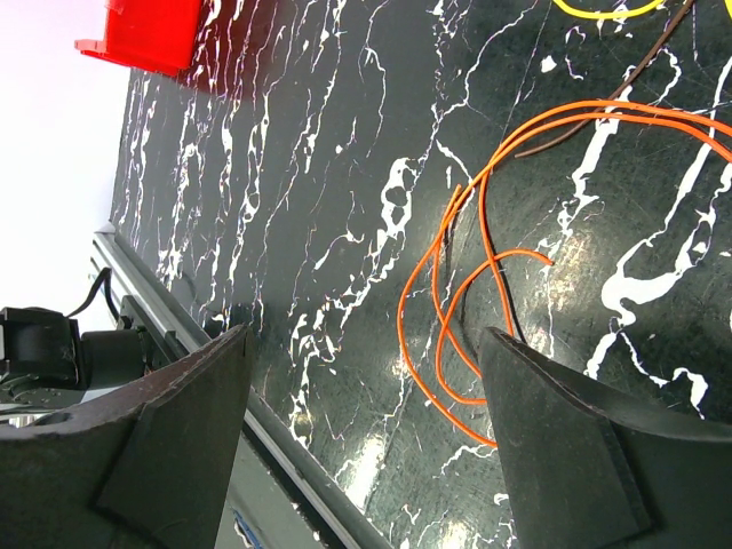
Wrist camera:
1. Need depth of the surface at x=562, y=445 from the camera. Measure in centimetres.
8.6 cm
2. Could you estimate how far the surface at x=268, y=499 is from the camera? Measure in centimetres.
33.3 cm
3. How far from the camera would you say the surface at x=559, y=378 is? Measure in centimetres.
9.8 cm
